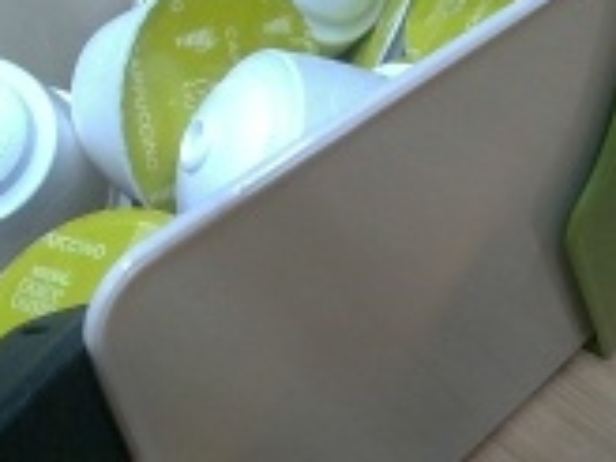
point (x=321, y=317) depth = 100 millimeters
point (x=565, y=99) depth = 125 millimeters
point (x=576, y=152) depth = 136 millimeters
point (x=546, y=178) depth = 134 millimeters
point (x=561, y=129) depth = 129 millimeters
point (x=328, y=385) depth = 112 millimeters
